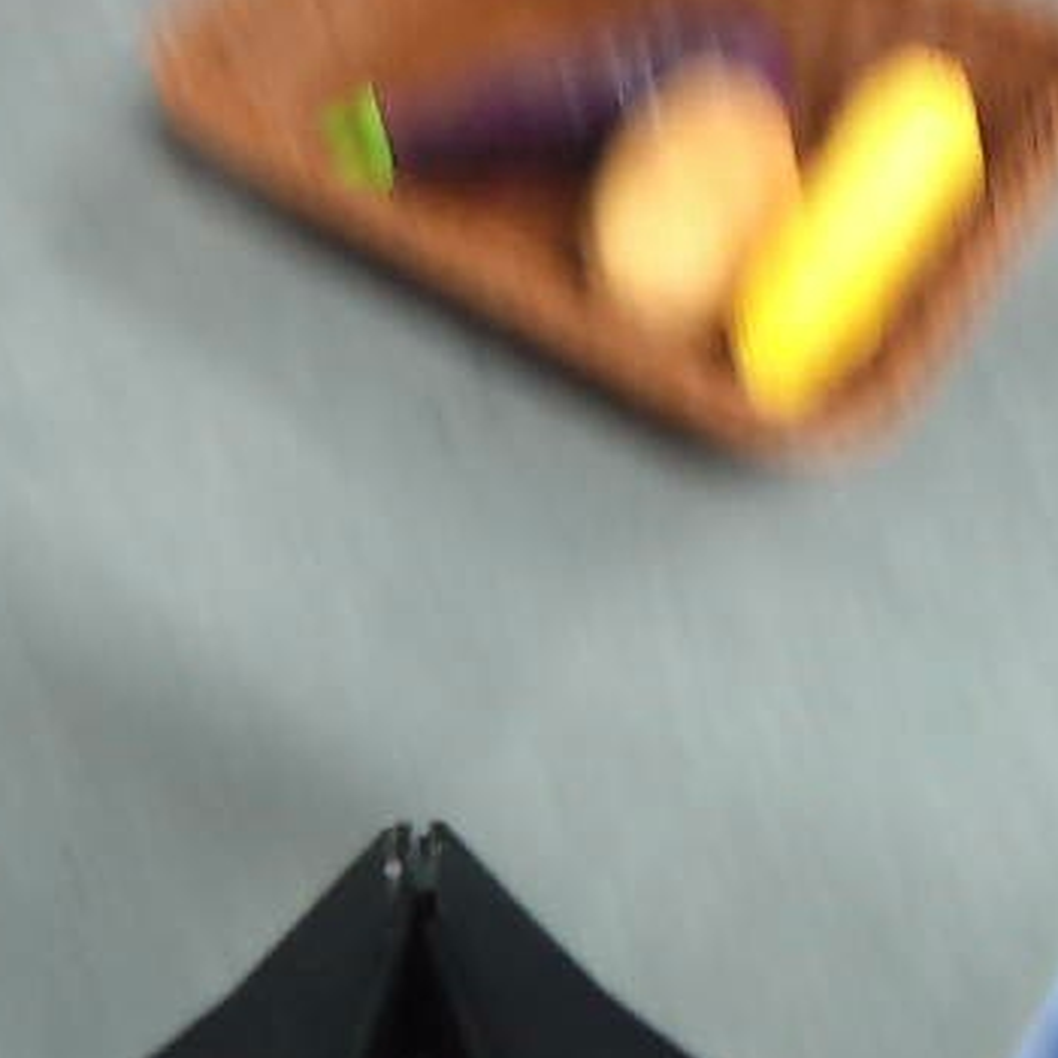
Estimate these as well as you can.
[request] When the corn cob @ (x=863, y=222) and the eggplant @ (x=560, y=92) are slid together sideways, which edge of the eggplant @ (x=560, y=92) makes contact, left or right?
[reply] right
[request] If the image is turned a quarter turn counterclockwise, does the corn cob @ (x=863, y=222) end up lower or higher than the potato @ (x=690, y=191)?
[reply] higher
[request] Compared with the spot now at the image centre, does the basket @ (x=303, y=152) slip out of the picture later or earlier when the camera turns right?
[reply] earlier
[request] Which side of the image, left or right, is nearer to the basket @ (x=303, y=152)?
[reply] left
